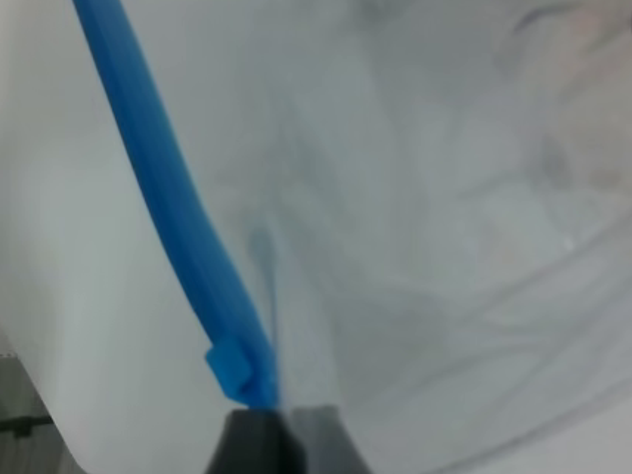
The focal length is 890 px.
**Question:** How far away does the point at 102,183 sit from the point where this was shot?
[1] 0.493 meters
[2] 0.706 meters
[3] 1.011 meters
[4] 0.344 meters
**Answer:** 1

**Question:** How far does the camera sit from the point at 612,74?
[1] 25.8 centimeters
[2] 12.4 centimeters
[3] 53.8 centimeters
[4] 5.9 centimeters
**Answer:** 1

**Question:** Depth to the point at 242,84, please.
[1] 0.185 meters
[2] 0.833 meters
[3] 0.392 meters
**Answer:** 3

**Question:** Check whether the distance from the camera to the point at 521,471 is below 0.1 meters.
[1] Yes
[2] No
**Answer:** 2

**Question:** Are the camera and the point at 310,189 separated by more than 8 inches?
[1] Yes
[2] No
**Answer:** 1

